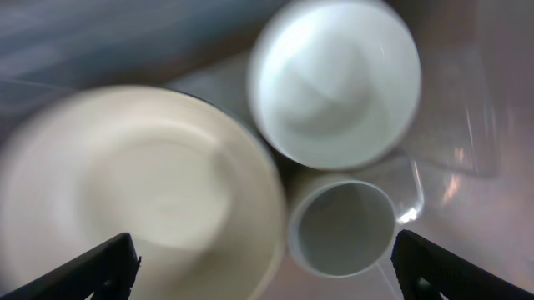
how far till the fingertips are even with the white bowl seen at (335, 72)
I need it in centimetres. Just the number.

17.5

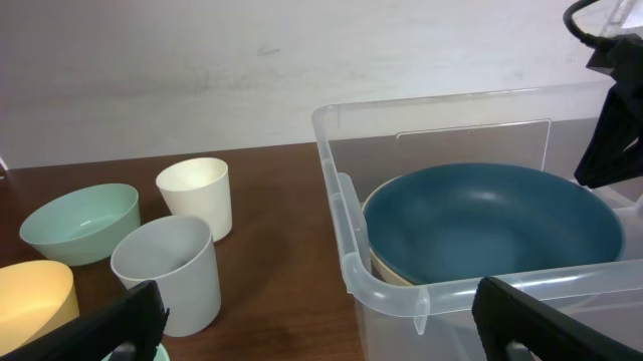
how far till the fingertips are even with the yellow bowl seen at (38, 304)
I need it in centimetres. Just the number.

15.2

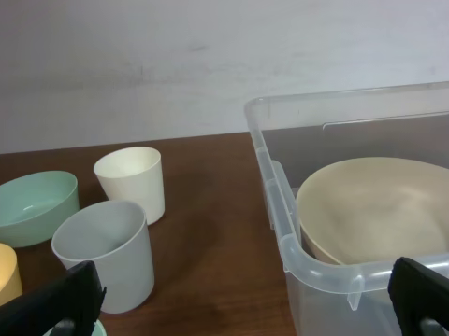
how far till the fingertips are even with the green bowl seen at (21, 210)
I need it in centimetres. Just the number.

27.5

